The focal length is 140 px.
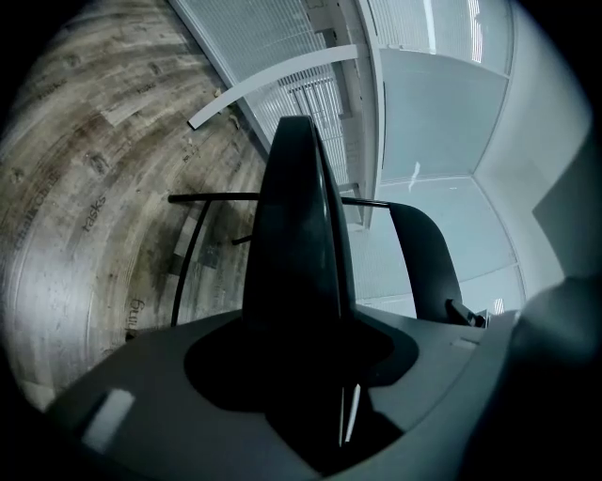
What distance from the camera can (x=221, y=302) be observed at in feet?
1.695

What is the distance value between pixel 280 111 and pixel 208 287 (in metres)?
1.221

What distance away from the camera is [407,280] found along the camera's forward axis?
0.924m

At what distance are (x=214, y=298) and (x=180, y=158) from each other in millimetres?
562

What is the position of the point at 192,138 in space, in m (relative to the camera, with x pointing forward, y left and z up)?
(0.443, 0.452, 0.424)

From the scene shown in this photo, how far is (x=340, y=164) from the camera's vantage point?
3.905 feet

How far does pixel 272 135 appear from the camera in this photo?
40.76 inches

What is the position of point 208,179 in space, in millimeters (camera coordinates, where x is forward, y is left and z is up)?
(535, 396, 255)

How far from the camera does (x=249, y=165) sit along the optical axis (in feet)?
2.802

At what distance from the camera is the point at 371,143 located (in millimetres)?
504

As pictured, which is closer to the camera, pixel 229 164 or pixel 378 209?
pixel 229 164

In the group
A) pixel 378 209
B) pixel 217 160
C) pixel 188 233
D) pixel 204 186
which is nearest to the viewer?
pixel 188 233

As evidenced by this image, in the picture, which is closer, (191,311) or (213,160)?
(191,311)

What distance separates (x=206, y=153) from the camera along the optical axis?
52.2 centimetres

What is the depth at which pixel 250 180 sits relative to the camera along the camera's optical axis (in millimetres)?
850

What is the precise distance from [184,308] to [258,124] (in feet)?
4.130

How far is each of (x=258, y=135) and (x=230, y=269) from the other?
3.455ft
